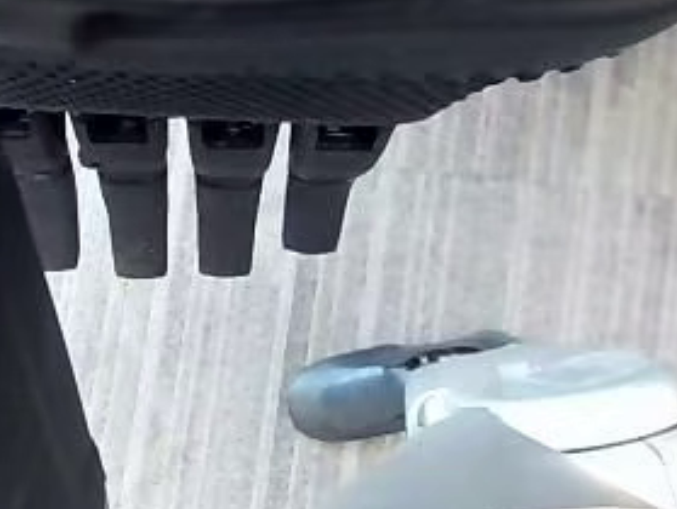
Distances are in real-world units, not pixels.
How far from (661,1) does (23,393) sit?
70 millimetres

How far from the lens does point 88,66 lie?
6.9 cm

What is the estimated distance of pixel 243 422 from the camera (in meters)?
0.591

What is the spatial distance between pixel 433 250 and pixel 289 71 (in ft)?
1.733

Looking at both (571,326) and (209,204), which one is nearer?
(209,204)

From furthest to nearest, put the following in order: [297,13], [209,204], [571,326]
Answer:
[571,326] → [209,204] → [297,13]

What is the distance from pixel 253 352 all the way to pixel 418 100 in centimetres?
51.5

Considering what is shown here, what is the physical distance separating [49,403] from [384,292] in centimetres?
52.6

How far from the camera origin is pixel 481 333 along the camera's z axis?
59.7cm

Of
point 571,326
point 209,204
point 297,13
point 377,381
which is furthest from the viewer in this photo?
point 571,326

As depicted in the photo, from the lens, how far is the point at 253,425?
0.591 meters

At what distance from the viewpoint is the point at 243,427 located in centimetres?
59.1

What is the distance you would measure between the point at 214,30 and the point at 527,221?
560 mm

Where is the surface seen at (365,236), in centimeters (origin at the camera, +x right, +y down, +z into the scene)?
(2.0, -1.5, 59.4)

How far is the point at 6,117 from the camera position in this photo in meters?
0.112

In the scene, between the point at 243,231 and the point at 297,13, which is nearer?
the point at 297,13

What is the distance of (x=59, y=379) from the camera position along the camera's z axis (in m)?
0.078

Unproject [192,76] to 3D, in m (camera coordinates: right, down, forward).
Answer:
(-0.015, -0.019, 0.074)

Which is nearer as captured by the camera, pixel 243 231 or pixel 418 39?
pixel 418 39

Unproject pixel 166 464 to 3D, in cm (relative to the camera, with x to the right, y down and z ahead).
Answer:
(-13.9, 16.7, 59.2)

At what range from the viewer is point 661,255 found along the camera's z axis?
0.610 metres

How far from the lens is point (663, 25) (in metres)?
0.077

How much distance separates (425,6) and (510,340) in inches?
21.72
